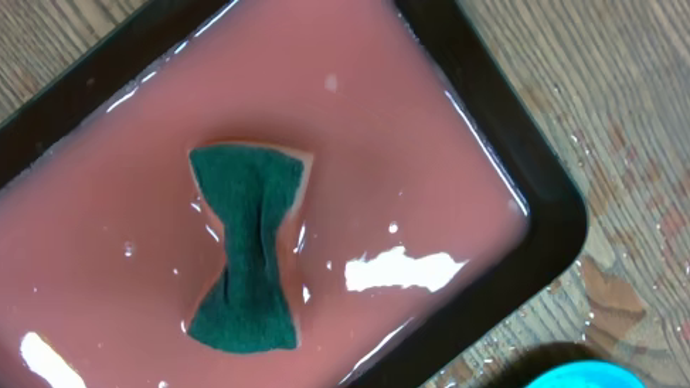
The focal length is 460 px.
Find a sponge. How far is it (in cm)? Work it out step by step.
Position in the image: (248, 176)
Endpoints: (245, 353), (247, 145)
Size in pixels = √((247 - 245)² + (353 - 145)²) = 208 px
Actual size ≈ 8.9 cm
Depth = focal length × actual size / size in pixels = 460 × 8.9 / 208 = 19.7 cm
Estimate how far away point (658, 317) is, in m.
0.261
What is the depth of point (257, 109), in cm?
20.8
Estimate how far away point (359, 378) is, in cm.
23.5
